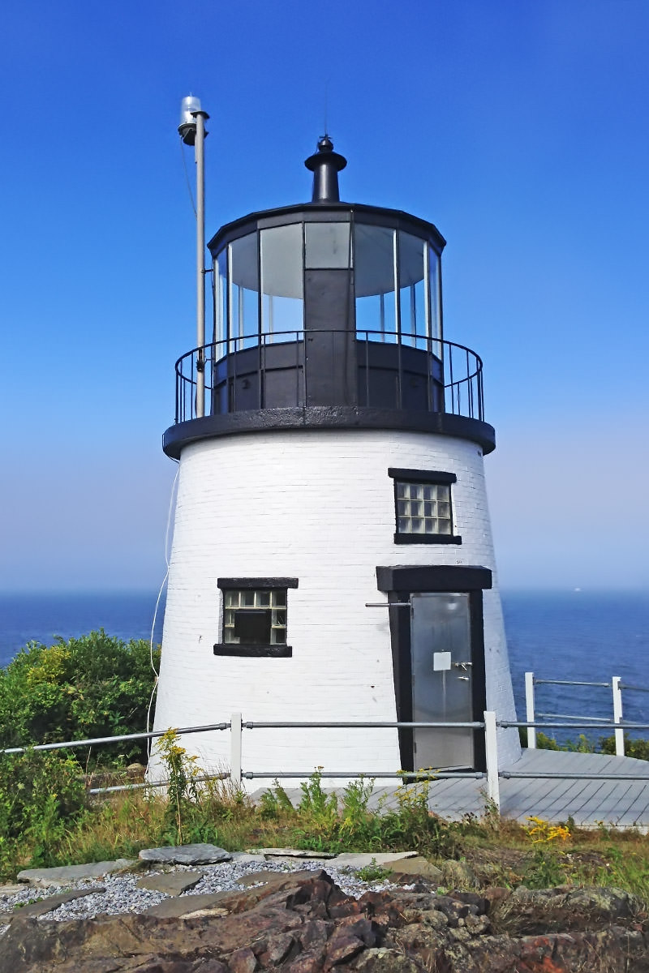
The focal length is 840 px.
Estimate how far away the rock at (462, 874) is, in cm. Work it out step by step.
Edges: (442, 864), (478, 887)
True size ~ 28.2 cm
Apparent size = sqrt((478 - 442)**2 + (887 - 864)**2) = 43 px
Depth = focal length * true size / apparent size = 840 * 28.2 / 43 = 550.9 cm
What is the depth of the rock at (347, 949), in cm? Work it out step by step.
Edges: (324, 963), (364, 944)
True size ~ 21.9 cm
Apparent size = sqrt((364 - 324)**2 + (963 - 944)**2) = 44 px
Depth = focal length * true size / apparent size = 840 * 21.9 / 44 = 418.1 cm
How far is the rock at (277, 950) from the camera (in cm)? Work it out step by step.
Edges: (258, 961), (294, 936)
True size ~ 21.3 cm
Apparent size = sqrt((294 - 258)**2 + (961 - 936)**2) = 44 px
Depth = focal length * true size / apparent size = 840 * 21.3 / 44 = 406.6 cm
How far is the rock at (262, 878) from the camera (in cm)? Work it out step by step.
Edges: (238, 884), (283, 871)
True size ~ 31.0 cm
Apparent size = sqrt((283 - 238)**2 + (884 - 871)**2) = 47 px
Depth = focal length * true size / apparent size = 840 * 31.0 / 47 = 554.0 cm
